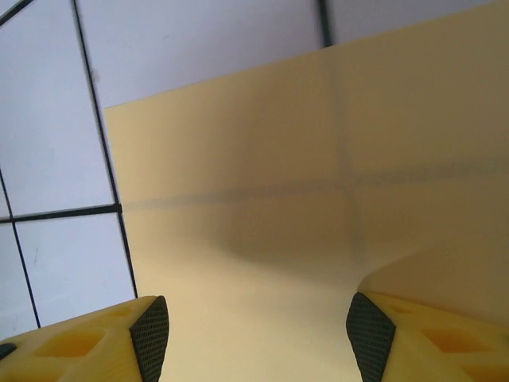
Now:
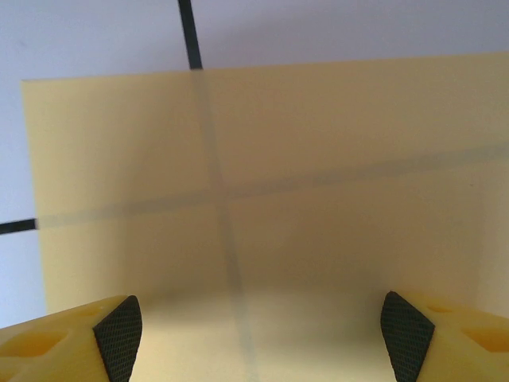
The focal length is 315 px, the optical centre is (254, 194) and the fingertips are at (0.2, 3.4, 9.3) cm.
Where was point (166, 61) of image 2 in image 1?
[295, 41]
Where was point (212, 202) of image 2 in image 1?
[336, 190]
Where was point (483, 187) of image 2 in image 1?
out of view
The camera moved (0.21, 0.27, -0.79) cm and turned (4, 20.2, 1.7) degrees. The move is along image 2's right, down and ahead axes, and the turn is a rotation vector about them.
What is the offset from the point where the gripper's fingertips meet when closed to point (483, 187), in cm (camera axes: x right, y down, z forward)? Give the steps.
Same point in image 1: out of view, so can't triangulate
Estimated depth ≈ 8.7 cm
Right of the camera = (x - centre x) * depth / focal length = (483 - 254) * 8.7 / 315 = 6.3 cm
Down from the camera = (y - centre y) * depth / focal length = (187 - 194) * 8.7 / 315 = -0.2 cm
From the fingertips = (right, down, depth) - fingertips = (6.3, -0.2, 8.7) - (0.2, 3.4, 9.3) = (6.1, -3.6, -0.6) cm
Would the fingertips close on that exact spot? no
